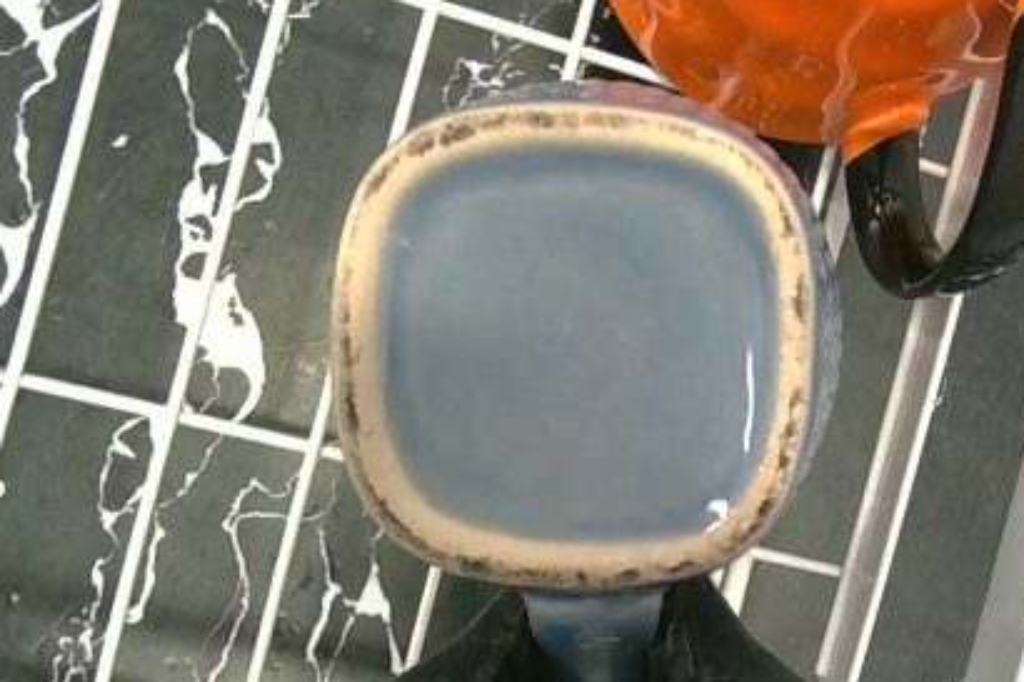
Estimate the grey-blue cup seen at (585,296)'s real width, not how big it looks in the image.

around 4.6 cm

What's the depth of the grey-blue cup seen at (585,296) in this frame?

around 8.8 cm

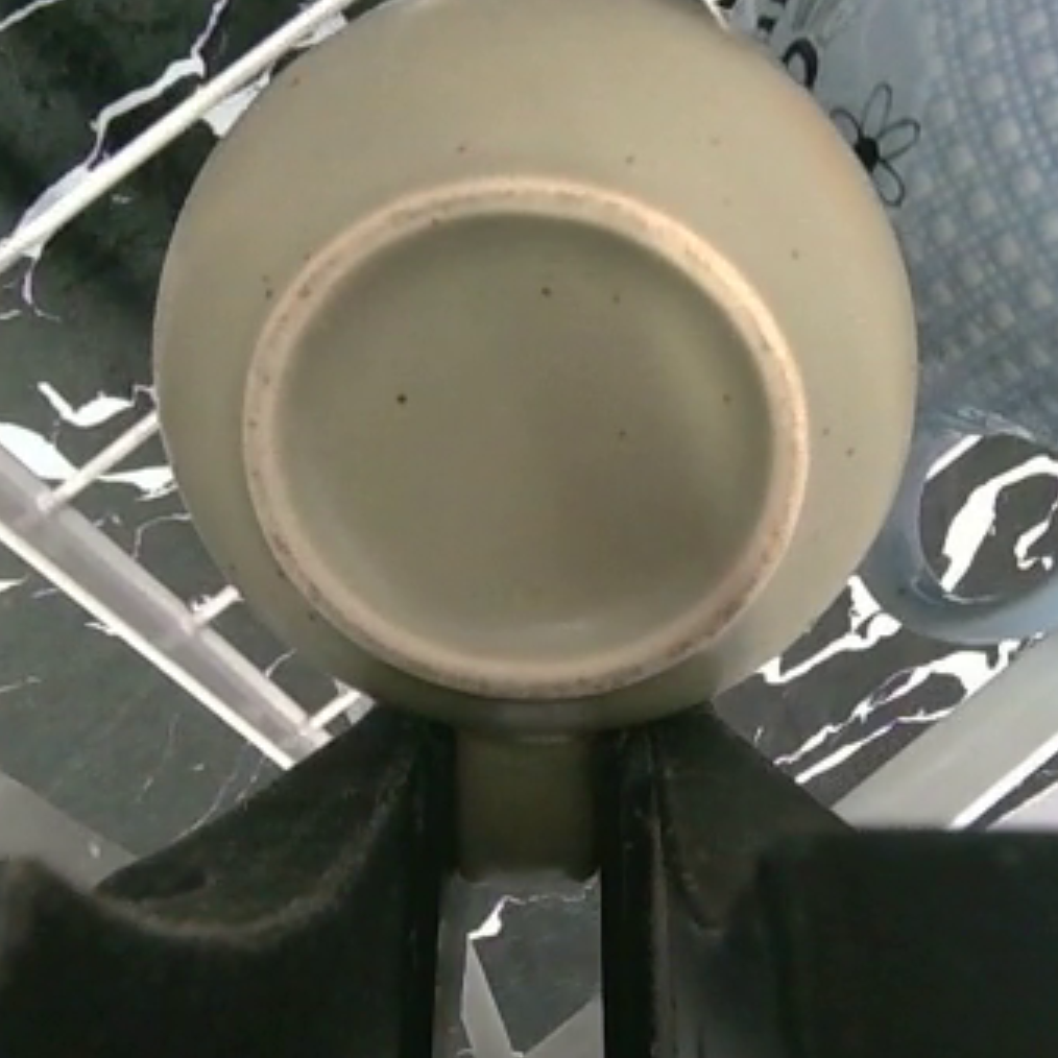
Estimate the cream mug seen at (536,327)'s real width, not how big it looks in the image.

around 6.0 cm

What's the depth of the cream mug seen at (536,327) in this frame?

around 8.8 cm

